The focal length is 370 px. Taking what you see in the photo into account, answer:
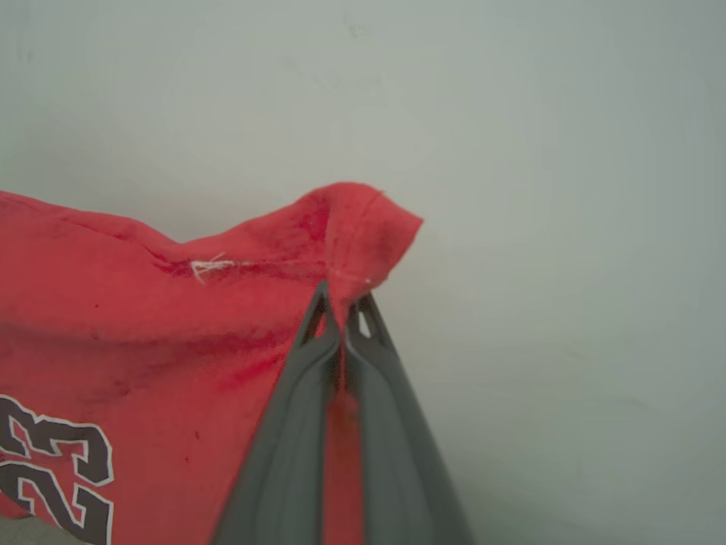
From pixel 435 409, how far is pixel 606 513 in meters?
0.188

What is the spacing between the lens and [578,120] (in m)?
0.215

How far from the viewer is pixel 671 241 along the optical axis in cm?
23.1

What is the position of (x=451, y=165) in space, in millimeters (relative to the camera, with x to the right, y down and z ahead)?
(57, -70, 243)

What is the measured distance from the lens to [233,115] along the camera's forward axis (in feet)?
0.869

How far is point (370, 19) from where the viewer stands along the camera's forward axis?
0.217 meters

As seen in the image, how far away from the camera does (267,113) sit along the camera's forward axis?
0.258 m

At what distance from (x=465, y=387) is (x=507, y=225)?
0.151 meters

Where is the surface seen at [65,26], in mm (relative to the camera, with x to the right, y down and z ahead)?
(-236, -196, 267)

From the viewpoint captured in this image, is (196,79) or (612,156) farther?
(196,79)

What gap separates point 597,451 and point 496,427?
8.2cm

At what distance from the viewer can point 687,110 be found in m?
0.200

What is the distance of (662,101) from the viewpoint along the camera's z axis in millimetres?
201

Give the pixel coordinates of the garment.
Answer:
(84, 318)

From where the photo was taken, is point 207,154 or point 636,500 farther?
point 636,500

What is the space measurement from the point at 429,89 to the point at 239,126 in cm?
13.8

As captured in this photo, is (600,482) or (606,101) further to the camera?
(600,482)

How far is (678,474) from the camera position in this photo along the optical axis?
308mm
